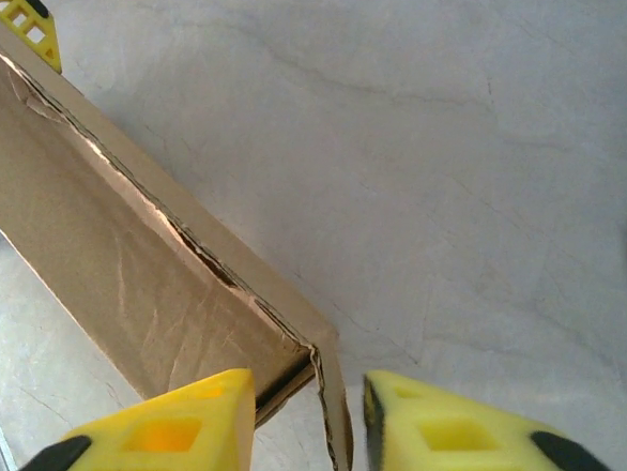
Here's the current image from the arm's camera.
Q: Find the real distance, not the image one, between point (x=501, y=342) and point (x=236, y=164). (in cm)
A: About 22.6 cm.
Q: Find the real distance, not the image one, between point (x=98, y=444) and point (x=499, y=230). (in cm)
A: About 27.1 cm.
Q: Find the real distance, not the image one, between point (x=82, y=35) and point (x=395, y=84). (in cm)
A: About 30.6 cm.
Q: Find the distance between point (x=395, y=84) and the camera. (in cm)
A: About 32.2 cm.
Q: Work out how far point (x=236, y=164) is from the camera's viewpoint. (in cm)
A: About 33.0 cm.
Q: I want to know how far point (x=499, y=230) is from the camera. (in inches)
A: About 11.1 in.
